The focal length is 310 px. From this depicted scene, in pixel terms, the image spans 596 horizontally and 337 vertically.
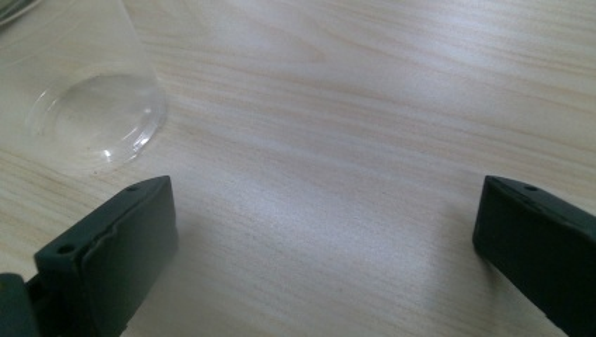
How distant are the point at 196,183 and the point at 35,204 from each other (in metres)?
0.06

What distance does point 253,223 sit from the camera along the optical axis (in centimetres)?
10.4

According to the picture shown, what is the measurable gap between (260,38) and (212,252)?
0.324 feet

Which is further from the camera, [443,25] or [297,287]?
[443,25]

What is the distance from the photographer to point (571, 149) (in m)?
0.12

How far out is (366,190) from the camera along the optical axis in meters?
0.11

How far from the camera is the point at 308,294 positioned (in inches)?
3.69

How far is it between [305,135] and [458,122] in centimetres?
6.2

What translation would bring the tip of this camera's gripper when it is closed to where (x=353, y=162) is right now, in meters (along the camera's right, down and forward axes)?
(0.012, -0.009, 0.002)

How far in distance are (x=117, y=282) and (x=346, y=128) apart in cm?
9.0

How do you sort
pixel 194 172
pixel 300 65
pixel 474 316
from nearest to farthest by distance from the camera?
pixel 474 316 → pixel 194 172 → pixel 300 65

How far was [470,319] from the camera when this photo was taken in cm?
9.0

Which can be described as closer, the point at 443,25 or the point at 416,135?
the point at 416,135

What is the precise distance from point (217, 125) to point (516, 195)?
100 millimetres

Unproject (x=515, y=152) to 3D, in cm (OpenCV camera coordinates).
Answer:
(8.3, -0.6, 11.5)

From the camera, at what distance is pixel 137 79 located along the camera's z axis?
127 millimetres

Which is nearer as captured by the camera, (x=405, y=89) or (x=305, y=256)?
(x=305, y=256)

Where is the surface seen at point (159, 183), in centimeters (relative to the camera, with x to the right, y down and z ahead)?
(-3.6, 0.4, 8.0)

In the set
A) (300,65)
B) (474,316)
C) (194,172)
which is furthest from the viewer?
(300,65)

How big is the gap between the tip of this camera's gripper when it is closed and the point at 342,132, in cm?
2.3

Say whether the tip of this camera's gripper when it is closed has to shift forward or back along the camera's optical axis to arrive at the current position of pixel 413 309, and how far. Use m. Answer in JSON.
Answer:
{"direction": "back", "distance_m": 0.021}

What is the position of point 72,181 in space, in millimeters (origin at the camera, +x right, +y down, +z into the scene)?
(-82, 5, 111)

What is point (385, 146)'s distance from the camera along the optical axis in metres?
0.12

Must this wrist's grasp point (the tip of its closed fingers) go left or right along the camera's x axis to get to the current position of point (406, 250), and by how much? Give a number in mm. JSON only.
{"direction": "right", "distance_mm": 27}

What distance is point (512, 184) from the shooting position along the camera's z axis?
77 millimetres

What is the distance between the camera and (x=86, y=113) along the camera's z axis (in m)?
0.12

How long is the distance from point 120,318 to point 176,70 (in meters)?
0.10
